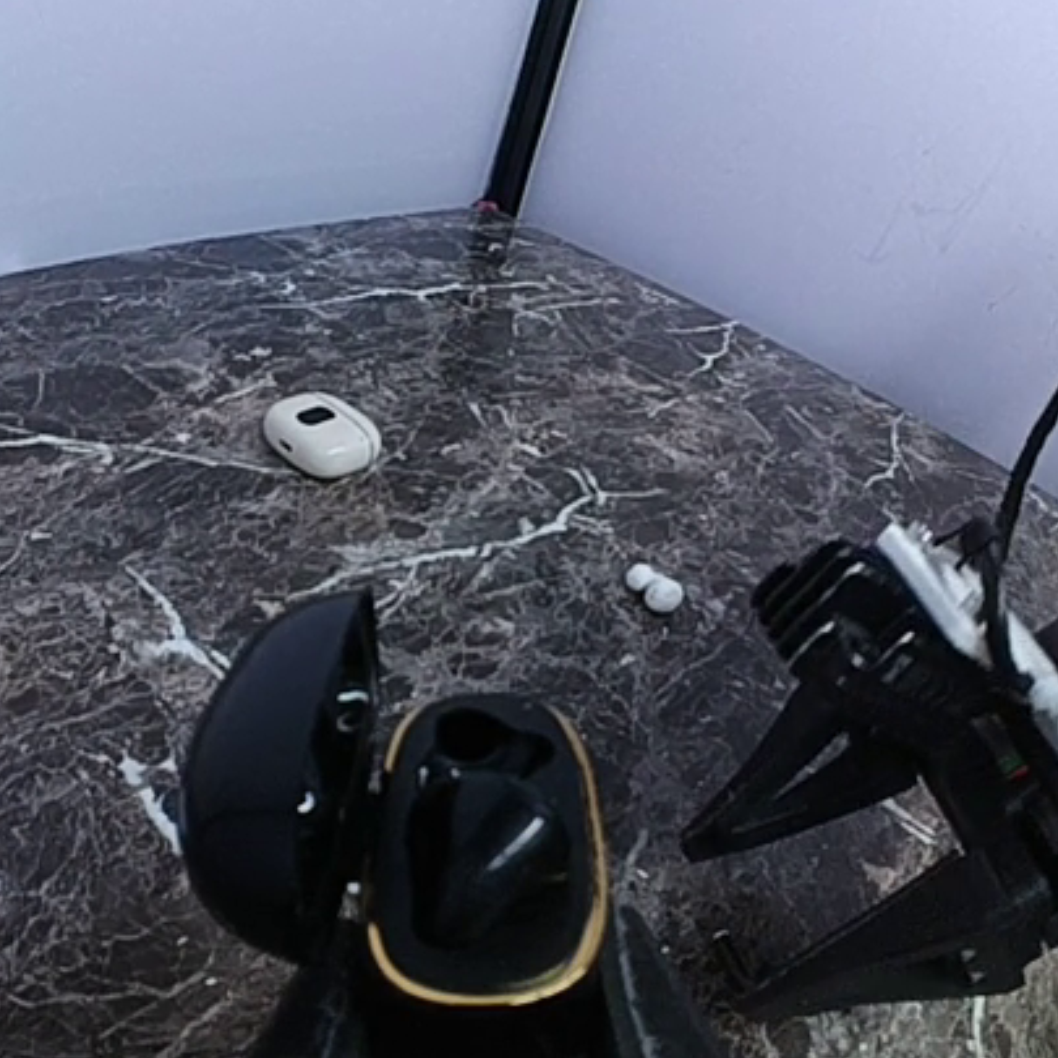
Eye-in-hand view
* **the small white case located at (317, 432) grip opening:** 50 millimeters
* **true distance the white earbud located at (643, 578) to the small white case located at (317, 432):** 161 millimeters
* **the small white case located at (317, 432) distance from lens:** 403 millimeters
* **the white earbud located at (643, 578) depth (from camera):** 392 millimeters
